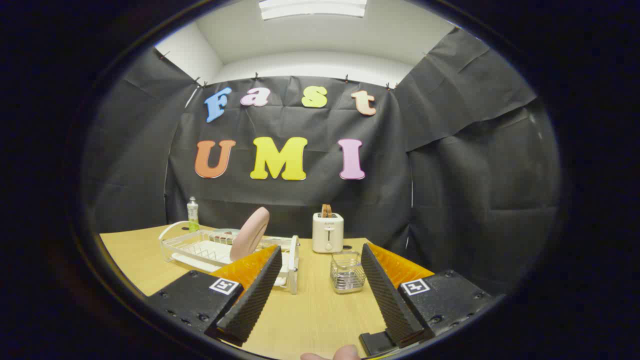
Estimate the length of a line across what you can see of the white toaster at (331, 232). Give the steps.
True size ≈ 12.0 cm
Edges: (312, 232), (343, 233)
Apparent size = √((343 − 312)² + (233 − 232)²) = 31 px
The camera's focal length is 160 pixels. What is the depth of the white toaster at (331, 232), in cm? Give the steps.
Distance from the camera = focal length × true size / apparent size = 160 × 12.0 / 31 = 61.9 cm
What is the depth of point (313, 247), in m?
0.614
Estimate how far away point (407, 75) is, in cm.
83.4
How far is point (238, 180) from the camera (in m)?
0.895
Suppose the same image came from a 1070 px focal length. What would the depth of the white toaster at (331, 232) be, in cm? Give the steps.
Distance from the camera = focal length × true size / apparent size = 1070 × 12.0 / 31 = 414.2 cm
